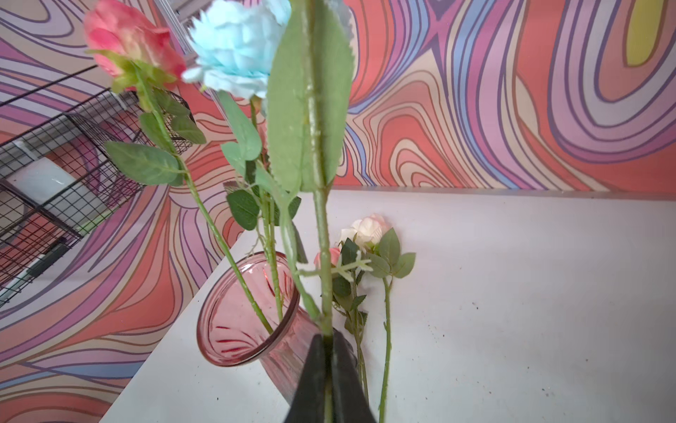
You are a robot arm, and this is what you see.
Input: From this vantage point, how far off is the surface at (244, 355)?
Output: Looking through the camera, the surface at (244, 355) is about 18 centimetres away.
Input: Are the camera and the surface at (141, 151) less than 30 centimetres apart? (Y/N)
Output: Y
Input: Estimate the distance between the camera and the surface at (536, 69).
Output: The distance between the lens and the surface at (536, 69) is 35 centimetres.
